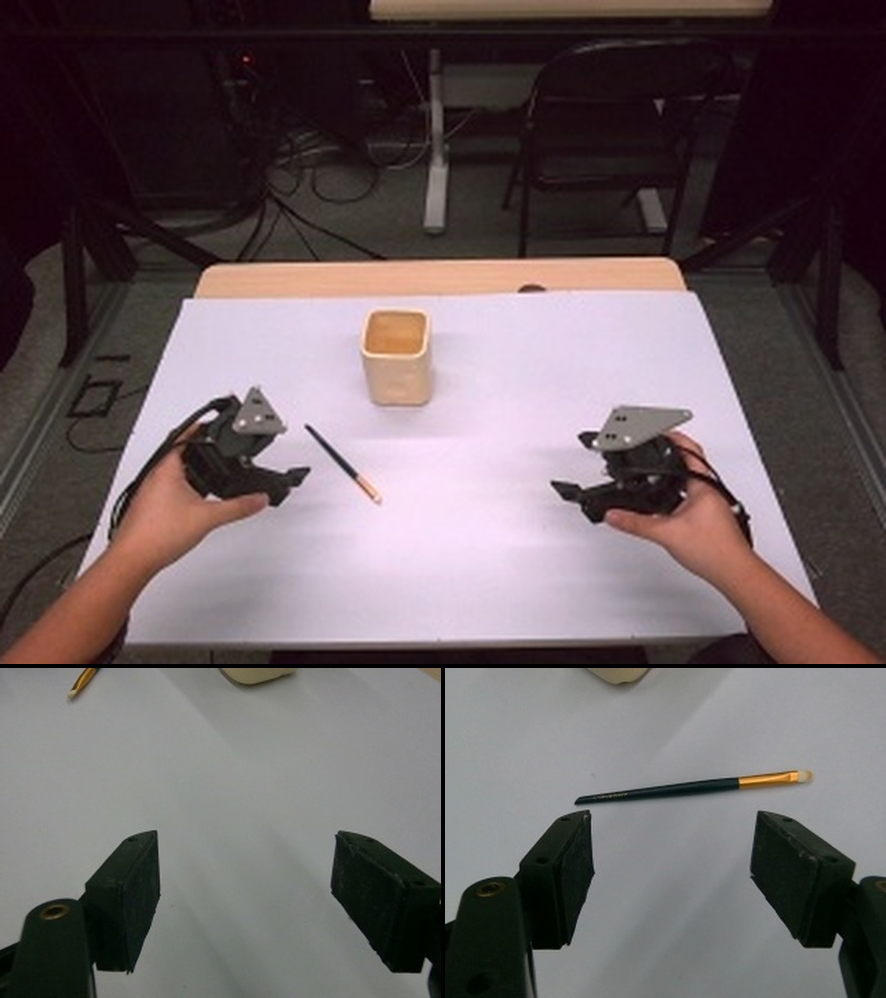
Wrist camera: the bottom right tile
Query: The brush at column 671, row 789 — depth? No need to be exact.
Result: That's 19 centimeters.
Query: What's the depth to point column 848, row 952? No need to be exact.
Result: Depth: 7 centimeters.
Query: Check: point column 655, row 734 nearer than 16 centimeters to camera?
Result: nope
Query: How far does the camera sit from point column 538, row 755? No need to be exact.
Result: Around 22 centimeters.
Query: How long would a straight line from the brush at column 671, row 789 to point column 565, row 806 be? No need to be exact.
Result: roughly 7 centimeters
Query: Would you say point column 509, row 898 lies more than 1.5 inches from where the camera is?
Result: yep
